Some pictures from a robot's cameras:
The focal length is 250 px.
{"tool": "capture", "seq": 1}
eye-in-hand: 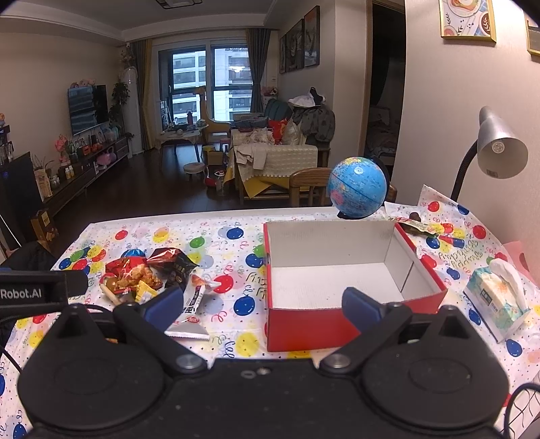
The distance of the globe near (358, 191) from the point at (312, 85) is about 2.397m.
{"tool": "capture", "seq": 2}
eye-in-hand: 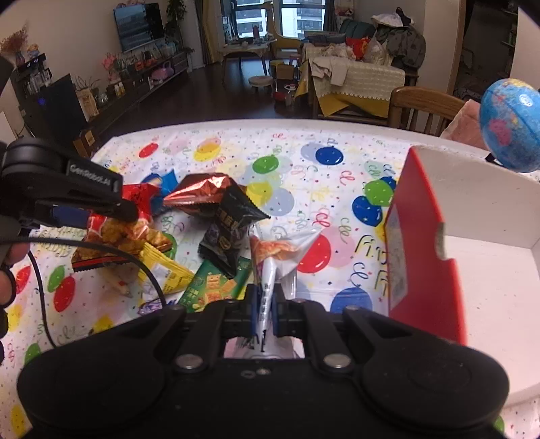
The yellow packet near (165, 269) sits 0.217m from the camera.
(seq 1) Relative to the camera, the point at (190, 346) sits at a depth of 0.352m.
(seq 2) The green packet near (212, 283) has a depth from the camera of 0.225m.
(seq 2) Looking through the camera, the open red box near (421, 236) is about 0.158m away.
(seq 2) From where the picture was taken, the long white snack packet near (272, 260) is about 0.139m away.
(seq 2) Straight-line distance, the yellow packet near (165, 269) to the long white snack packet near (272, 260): 0.125m.
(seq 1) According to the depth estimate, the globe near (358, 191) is 0.491m from the camera.
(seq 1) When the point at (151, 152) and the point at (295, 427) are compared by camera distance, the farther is the point at (151, 152).
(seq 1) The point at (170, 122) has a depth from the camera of 4.444m.
